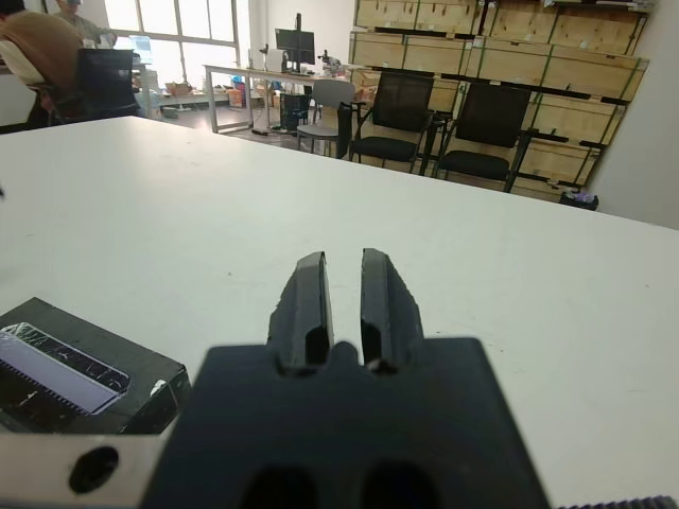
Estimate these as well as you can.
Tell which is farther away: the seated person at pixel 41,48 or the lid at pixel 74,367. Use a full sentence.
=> Between the seated person at pixel 41,48 and the lid at pixel 74,367, the object deeper in the scene is the seated person.
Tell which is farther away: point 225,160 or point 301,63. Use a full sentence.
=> Between point 225,160 and point 301,63, the object deeper in the scene is point 301,63.
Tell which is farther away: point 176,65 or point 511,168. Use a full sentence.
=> Between point 176,65 and point 511,168, the object deeper in the scene is point 176,65.
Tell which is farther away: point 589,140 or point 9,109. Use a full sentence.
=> Between point 589,140 and point 9,109, the object deeper in the scene is point 9,109.
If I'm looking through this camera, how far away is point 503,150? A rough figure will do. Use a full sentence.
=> Point 503,150 lies at roughly 2.4 m from the camera.
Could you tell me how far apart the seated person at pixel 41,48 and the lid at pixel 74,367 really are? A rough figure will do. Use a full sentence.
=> From the seated person at pixel 41,48 to the lid at pixel 74,367 it is 2.4 m.
